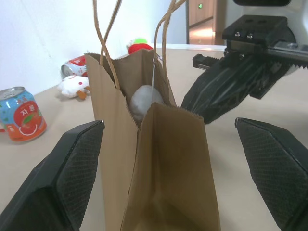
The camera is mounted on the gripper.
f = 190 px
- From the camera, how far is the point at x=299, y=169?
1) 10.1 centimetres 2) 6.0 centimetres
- 2
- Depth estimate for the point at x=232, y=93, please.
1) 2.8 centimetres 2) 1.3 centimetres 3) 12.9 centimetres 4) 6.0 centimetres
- 3
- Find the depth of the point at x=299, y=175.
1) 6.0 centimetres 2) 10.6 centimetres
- 1
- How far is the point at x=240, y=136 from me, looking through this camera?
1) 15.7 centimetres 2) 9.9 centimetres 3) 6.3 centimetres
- 2
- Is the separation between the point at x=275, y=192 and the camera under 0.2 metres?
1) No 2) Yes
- 2
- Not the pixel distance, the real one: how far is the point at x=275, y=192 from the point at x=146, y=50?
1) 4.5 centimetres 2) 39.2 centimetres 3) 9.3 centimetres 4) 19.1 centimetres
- 4
